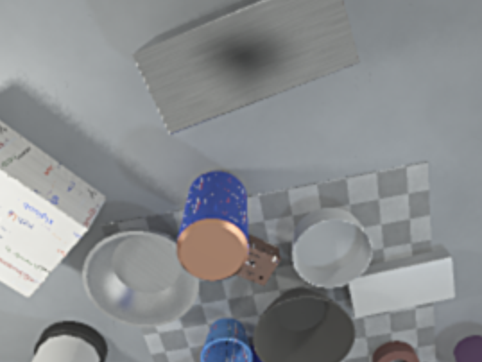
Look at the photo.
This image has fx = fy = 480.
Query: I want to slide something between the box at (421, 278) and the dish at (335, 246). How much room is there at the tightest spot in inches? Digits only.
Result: 0.3
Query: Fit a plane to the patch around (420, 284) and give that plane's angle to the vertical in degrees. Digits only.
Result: 90
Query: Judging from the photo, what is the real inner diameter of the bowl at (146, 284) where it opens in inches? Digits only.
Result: 4.8
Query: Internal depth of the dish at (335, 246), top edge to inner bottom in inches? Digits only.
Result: 1.2
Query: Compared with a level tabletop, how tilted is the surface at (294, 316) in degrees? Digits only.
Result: 0
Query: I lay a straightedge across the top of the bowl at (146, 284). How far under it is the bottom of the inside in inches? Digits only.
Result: 1.4
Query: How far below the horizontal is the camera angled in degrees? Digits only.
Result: 67
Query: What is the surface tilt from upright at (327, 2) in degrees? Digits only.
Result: 90
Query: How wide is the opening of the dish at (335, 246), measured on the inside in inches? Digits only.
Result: 3.4
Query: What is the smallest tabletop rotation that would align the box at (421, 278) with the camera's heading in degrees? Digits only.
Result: 76
